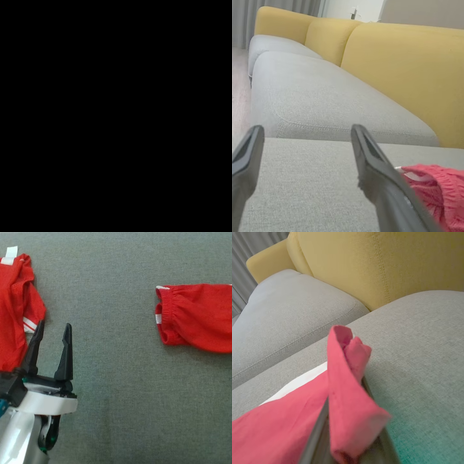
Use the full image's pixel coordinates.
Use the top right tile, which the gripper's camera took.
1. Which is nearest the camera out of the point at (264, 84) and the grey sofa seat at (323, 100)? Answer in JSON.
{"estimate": "grey sofa seat at (323, 100)"}
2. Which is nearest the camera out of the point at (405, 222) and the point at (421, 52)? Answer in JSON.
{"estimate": "point at (405, 222)"}
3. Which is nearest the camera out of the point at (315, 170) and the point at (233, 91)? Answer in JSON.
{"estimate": "point at (315, 170)"}
